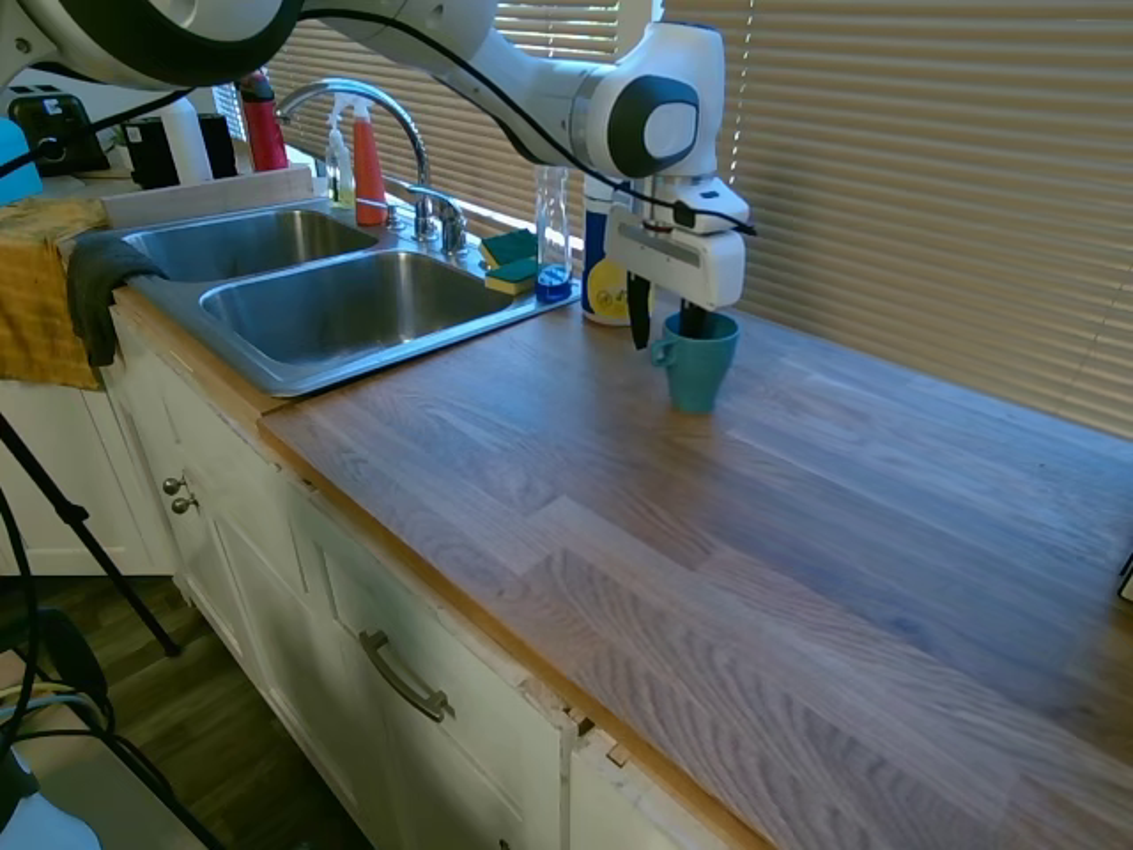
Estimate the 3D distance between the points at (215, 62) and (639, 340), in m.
0.59
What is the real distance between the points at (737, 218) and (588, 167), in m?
0.15
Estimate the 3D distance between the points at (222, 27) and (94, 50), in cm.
6.7
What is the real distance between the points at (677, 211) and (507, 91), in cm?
19.1
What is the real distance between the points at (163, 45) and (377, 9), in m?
0.16
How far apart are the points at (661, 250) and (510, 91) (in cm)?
22.1
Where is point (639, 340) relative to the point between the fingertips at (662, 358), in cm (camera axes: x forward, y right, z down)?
2.1, -2.5, -2.4
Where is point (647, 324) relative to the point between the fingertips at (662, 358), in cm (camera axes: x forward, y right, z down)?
1.6, -1.7, -4.2
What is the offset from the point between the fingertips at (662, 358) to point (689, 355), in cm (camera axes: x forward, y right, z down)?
-5.5, 2.2, 0.1
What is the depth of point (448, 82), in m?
0.57
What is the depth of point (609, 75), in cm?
58.5
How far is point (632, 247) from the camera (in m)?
0.78
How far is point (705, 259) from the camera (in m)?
0.68
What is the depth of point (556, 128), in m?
0.62
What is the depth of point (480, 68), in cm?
58.3
